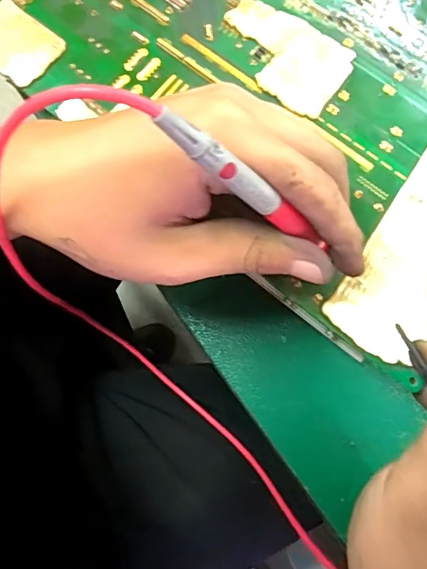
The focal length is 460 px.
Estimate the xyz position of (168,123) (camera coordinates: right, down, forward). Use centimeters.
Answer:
(-1.1, -4.2, 10.9)

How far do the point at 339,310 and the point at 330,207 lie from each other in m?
0.065

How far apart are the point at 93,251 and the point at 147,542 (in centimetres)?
36.4

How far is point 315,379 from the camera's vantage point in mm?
261

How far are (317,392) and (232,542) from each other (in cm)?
25.1

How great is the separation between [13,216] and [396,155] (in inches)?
6.81

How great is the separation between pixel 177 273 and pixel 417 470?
0.099 metres

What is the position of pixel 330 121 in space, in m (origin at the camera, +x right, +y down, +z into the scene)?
(0.057, -0.082, 0.213)

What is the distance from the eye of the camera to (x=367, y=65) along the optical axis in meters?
0.216

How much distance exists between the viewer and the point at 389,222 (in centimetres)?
21.0

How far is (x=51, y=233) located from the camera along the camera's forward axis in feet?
0.519

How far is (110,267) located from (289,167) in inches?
2.82

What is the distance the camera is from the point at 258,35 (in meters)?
0.210

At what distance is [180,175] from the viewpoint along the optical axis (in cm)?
14.0

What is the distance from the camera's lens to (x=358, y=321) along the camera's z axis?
20.6 cm

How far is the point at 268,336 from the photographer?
26.1 centimetres

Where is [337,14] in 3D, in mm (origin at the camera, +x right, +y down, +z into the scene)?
(65, -143, 217)

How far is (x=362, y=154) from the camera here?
0.699 ft
